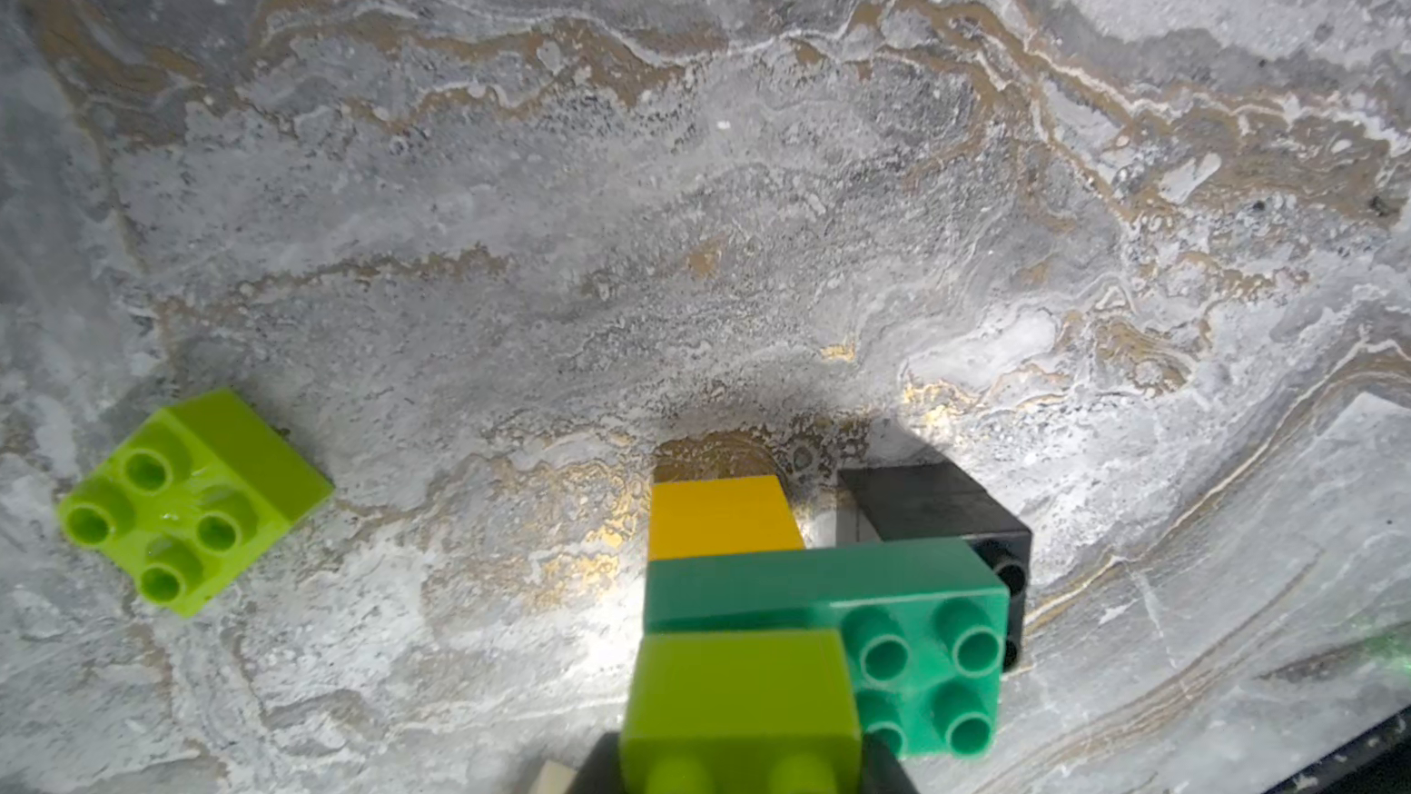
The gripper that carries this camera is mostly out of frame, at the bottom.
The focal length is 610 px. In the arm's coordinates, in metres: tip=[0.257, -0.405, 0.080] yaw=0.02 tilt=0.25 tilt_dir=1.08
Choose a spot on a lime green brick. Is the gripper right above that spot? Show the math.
Lime green brick: at (205, 486)
Where the gripper would land: (749, 780)
Gap right in the image ≈ -0.104 m
Gap up in the image ≈ 0.033 m
Image right, in the arm's axes = (cos(yaw), sin(yaw)) = (cos(0.02), sin(0.02)) = (1.000, 0.020)
Image up, in the arm's axes = (-sin(yaw), cos(yaw)) = (-0.020, 1.000)
Move = gap right × image right + gap up × image up = -0.104 × (1.000, 0.020) + 0.033 × (-0.020, 1.000) = (-0.105, 0.031) m
Goal = tip + move = (0.257, -0.405) + (-0.105, 0.031) = (0.152, -0.374) m
Distance to move = √((-0.105)² + 0.031²) = 0.109 m
Lined up (within 0.02 m)? 0.109 ≥ 0.02, so no
